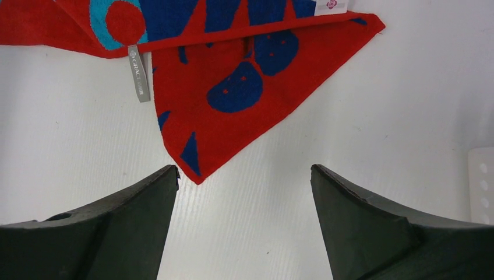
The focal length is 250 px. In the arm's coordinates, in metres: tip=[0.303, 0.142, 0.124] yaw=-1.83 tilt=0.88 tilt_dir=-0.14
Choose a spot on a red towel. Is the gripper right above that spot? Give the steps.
Red towel: at (246, 55)
Spot straight below the gripper: (260, 155)
Error right in the picture ≈ -0.014 m
Error up in the picture ≈ 0.102 m
Picture right, in the arm's axes = (cos(yaw), sin(yaw)) = (cos(-1.83), sin(-1.83)) = (-0.256, -0.967)
Picture up, in the arm's axes = (-sin(yaw), cos(yaw)) = (0.967, -0.256)
Move = error right × picture right + error up × picture up = -0.014 × (-0.256, -0.967) + 0.102 × (0.967, -0.256) = (0.102, -0.013) m
New position = tip + move = (0.303, 0.142) + (0.102, -0.013) = (0.405, 0.129) m
Length of the move = √(0.102² + (-0.013)²) = 0.103 m
Lined up (within 0.02 m)? 0.103 ≥ 0.02, so no
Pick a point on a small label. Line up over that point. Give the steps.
Small label: at (134, 56)
Spot straight below the gripper: (260, 155)
Error right in the picture ≈ -0.136 m
Error up in the picture ≈ 0.108 m
Picture right, in the arm's axes = (cos(yaw), sin(yaw)) = (cos(-1.83), sin(-1.83)) = (-0.256, -0.967)
Picture up, in the arm's axes = (-sin(yaw), cos(yaw)) = (0.967, -0.256)
Move = error right × picture right + error up × picture up = -0.136 × (-0.256, -0.967) + 0.108 × (0.967, -0.256) = (0.139, 0.104) m
New position = tip + move = (0.303, 0.142) + (0.139, 0.104) = (0.442, 0.246) m
Length of the move = √(0.139² + 0.104²) = 0.174 m
Lined up to begin with (within 0.02 m)? 0.174 ≥ 0.02, so no
